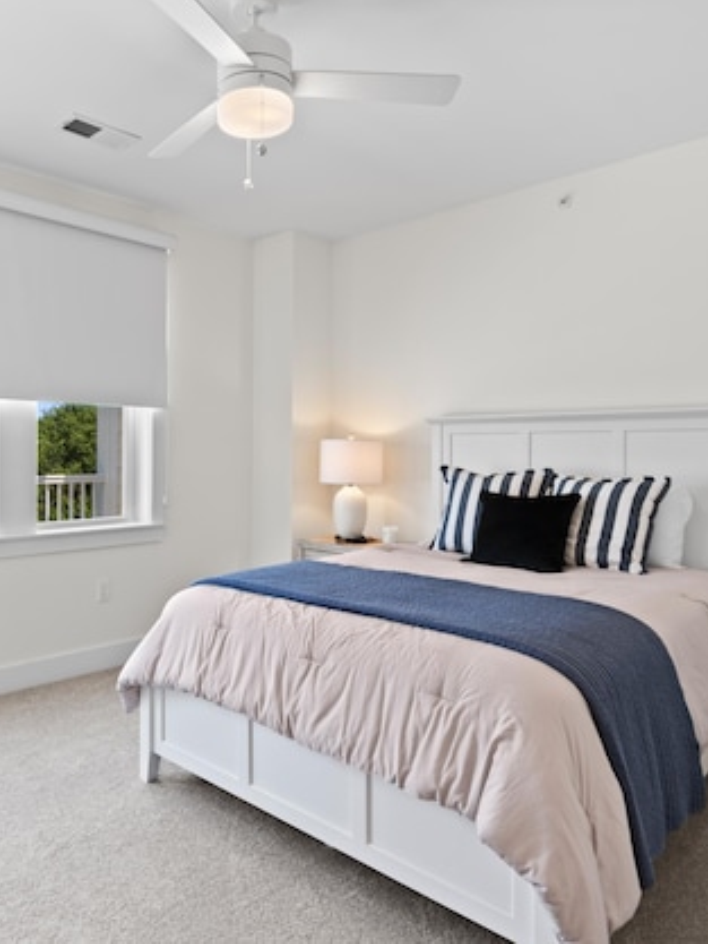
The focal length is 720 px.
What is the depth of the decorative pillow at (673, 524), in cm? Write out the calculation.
Endpoints: (678, 483), (663, 568)
Real size ≈ 35.4 cm
Apparent size = √((678 - 663)² + (568 - 483)²) = 86 px
Depth = focal length × real size / apparent size = 720 × 35.4 / 86 = 296.4 cm
